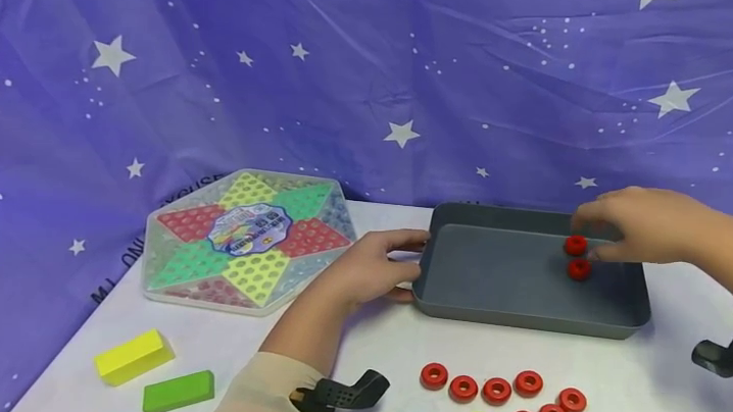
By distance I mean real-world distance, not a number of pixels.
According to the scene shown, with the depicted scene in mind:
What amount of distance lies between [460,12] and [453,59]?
57 mm

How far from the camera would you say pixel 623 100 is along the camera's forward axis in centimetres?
45.4

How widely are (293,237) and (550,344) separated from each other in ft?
1.181

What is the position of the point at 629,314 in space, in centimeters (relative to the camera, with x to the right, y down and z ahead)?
(30.1, 13.8, 48.6)

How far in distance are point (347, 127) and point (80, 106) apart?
0.273 metres

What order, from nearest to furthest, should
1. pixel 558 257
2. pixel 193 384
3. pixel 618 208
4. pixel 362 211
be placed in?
pixel 618 208 < pixel 193 384 < pixel 558 257 < pixel 362 211

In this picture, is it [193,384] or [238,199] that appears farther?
[238,199]

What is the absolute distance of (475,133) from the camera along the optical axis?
555 mm

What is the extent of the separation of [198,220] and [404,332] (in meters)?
0.340

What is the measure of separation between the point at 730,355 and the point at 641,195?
0.172 metres

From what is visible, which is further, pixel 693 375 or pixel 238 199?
pixel 238 199

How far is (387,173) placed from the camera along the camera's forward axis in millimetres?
658

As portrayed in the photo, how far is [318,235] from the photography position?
0.640 metres

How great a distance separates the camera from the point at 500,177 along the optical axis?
60.7 centimetres

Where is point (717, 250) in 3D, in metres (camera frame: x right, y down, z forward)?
(0.277, 0.037, 0.325)

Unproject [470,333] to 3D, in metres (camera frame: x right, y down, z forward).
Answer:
(0.115, 0.159, 0.503)

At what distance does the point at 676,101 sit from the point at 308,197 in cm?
50.5

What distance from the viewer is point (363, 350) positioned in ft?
1.663

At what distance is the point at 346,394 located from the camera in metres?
0.408

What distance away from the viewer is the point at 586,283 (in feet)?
1.745

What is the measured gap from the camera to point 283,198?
72.9 centimetres

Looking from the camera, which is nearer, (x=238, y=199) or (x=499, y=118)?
(x=499, y=118)

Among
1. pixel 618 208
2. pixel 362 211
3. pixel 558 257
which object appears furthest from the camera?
pixel 362 211
